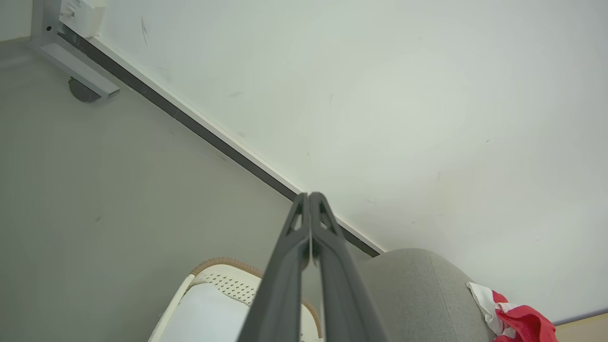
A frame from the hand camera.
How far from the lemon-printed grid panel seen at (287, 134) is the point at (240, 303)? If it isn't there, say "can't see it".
can't see it
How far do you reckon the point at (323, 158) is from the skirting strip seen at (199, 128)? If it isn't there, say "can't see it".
about 40.5 centimetres
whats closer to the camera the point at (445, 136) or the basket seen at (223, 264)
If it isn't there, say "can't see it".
the basket seen at (223, 264)
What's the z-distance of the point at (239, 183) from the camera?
about 75.1 centimetres
